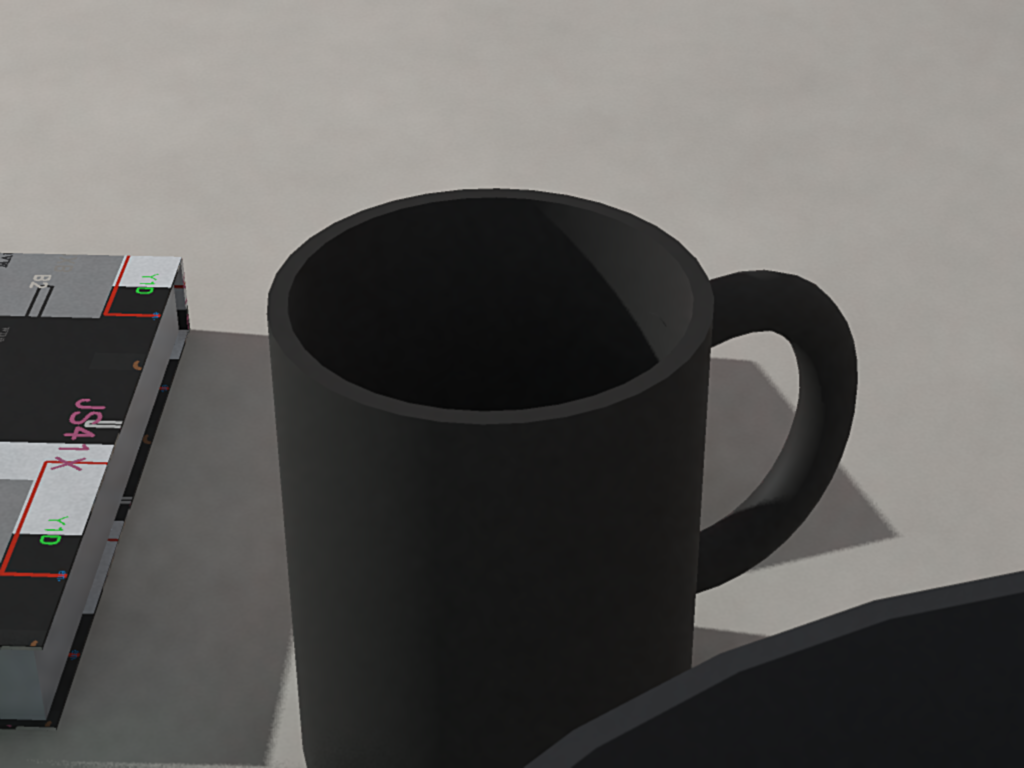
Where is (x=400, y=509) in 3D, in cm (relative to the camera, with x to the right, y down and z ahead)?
(-1.5, 1.7, 28.5)

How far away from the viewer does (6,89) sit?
1.819ft

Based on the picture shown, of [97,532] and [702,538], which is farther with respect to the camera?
[97,532]

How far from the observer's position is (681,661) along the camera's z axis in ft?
1.06

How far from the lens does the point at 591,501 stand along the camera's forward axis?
286 millimetres

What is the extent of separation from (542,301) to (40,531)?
101 mm

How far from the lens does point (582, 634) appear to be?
11.77 inches

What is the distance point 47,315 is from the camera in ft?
1.39

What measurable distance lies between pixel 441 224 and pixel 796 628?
0.14 metres

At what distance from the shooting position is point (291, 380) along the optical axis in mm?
289

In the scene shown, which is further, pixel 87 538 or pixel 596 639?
pixel 87 538

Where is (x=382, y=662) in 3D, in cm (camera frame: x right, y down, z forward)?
(-1.9, 4.1, 30.4)

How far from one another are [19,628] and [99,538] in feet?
0.14

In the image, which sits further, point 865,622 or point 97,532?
point 97,532

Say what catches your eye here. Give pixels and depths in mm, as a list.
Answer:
- mug [515,517]: 283 mm

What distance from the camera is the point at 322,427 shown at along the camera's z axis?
0.29 metres

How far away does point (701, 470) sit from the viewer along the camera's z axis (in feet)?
1.01
